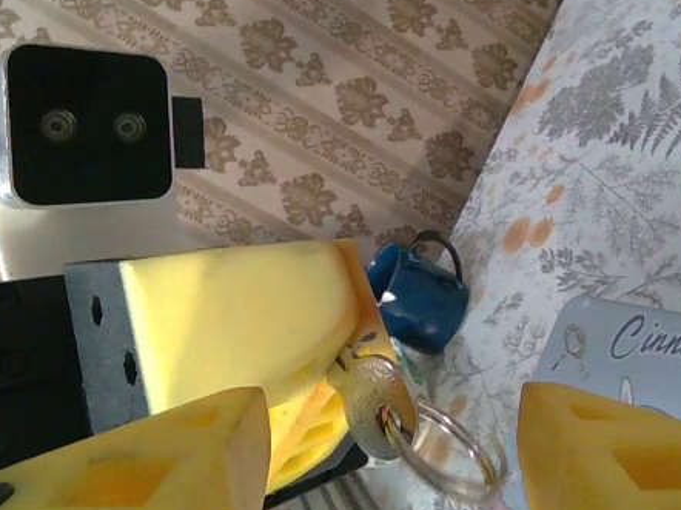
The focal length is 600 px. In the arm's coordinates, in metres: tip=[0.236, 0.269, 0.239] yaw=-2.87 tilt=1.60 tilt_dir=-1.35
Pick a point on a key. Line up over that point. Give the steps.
Key: pixel (370, 385)
Where the gripper would land: (394, 415)
Gap right in the image ~ -0.002 m
Gap up in the image ~ 0.008 m
Image right, in the arm's axes = (cos(yaw), sin(yaw)) = (cos(-2.87), sin(-2.87)) = (-0.963, -0.268)
Image up, in the arm's axes = (-sin(yaw), cos(yaw)) = (0.268, -0.963)
Move = gap right * image right + gap up * image up = -0.002 * (-0.963, -0.268) + 0.008 * (0.268, -0.963) = (0.004, -0.007) m
New position = tip + move = (0.236, 0.269) + (0.004, -0.007) = (0.240, 0.262) m
Length of the move = sqrt(0.004**2 + (-0.007)**2) = 0.008 m
Lined up before the move (within 0.02 m)? 0.008 < 0.02, so yes
